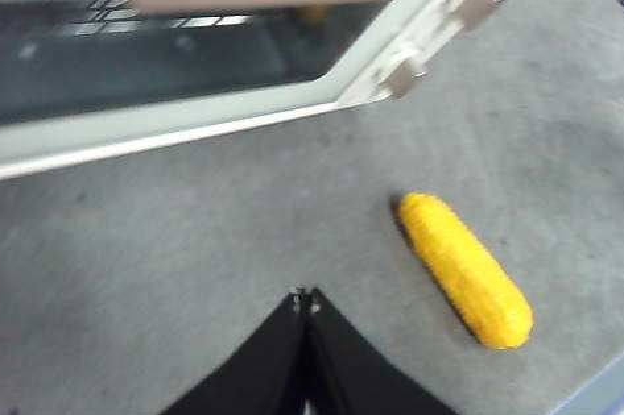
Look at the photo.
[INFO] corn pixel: (462, 270)
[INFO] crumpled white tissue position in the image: No crumpled white tissue in view.
